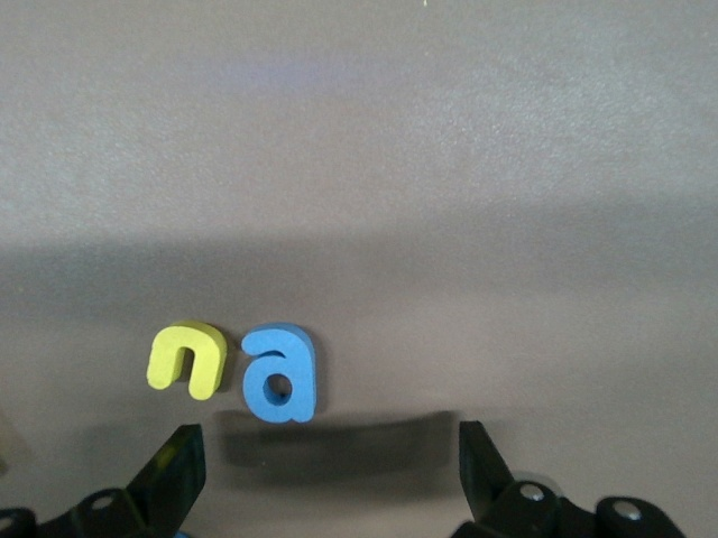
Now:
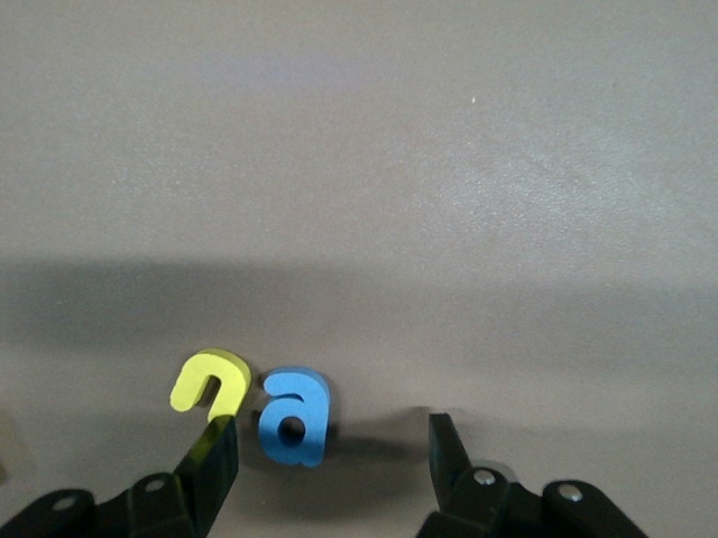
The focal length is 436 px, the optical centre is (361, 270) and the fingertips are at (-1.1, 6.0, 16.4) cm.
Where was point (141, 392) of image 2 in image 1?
[122, 370]
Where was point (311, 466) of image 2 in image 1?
[303, 422]
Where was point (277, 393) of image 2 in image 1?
[257, 353]
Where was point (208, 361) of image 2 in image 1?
[176, 334]
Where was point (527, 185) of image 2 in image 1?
[497, 92]
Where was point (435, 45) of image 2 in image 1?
out of view
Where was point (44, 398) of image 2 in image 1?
[27, 386]
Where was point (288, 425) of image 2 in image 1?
[274, 383]
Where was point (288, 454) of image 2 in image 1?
[278, 412]
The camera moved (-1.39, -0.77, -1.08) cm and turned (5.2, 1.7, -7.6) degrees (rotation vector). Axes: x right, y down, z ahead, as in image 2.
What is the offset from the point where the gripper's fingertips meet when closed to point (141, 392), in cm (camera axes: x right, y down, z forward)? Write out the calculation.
In image 1: (122, 370)
Lens distortion: small
With the camera's turn undone = (122, 370) rotated by (-5.2, -1.7, 7.6) degrees = (85, 380)
Disparity in x = 85 − 141 = -56 px
Pixels from centre = 85 − 361 = -276 px
Depth = (focal length × move right − pixels from centre × move ahead) / disparity = (436 × (-1.39) − (-276) × (-1.08)) / (-56) = (-606.04 − 298.08) / (-56) = -904.12 / (-56) = 16.1 cm
Right of the camera = (x − centre x) × depth / focal length = (141 − 361) × 16.1 / 436 = -8.1 cm
Down from the camera = (y − centre y) × depth / focal length = (392 − 270) × 16.1 / 436 = 4.5 cm
From the fingertips = (right, down, depth) − fingertips = (-8.1, 4.5, 16.1) − (-1.1, 6.0, 16.4) = (-7.0, -1.5, -0.3) cm
Would the fingertips close on that exact spot? no
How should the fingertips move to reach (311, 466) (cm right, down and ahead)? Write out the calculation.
In image 1: (303, 422)
Lens distortion: small
With the camera's turn undone = (303, 422) rotated by (-5.2, -1.7, 7.6) degrees = (264, 458)
Disparity in x = 264 − 311 = -47 px
Pixels from centre = 264 − 361 = -97 px
Depth = (focal length × move right − pixels from centre × move ahead) / disparity = (436 × (-1.39) − (-97) × (-1.08)) / (-47) = (-606.04 − 104.76) / (-47) = -710.8 / (-47) = 15.1 cm
Right of the camera = (x − centre x) × depth / focal length = (311 − 361) × 15.1 / 436 = -1.7 cm
Down from the camera = (y − centre y) × depth / focal length = (466 − 270) × 15.1 / 436 = 6.8 cm
From the fingertips = (right, down, depth) − fingertips = (-1.7, 6.8, 15.1) − (-1.1, 6.0, 16.4) = (-0.6, 0.8, -1.3) cm
Would the fingertips close on that exact spot? yes
